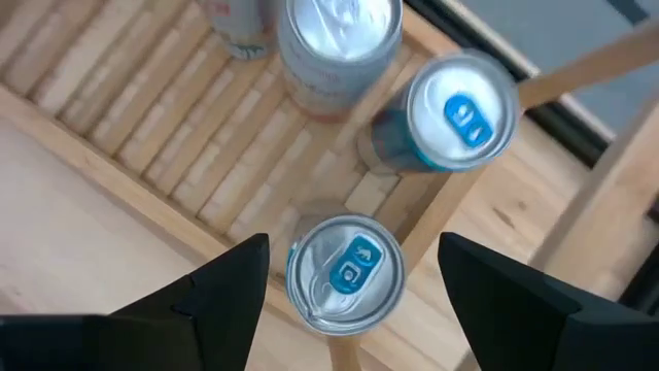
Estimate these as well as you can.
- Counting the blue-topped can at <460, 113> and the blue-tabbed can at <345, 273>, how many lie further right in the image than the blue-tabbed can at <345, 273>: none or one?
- one
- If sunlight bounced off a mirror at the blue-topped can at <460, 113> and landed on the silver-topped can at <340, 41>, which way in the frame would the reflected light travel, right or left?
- left
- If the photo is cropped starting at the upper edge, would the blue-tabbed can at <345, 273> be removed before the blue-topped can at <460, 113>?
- no
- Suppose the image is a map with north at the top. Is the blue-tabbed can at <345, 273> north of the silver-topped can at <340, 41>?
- no
